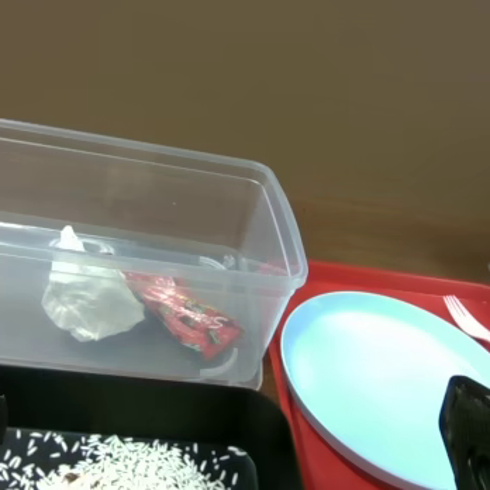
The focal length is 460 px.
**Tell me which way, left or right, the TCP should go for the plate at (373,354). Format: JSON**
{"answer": "right"}

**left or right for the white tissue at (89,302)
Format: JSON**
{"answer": "left"}

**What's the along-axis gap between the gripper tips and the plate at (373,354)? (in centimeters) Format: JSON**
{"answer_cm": 22.3}

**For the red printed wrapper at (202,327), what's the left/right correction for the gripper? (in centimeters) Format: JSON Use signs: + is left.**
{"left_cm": 1.3}

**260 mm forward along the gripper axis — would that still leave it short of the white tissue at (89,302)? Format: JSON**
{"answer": false}

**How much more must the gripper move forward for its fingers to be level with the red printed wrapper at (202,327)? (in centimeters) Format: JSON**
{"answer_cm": 15.6}

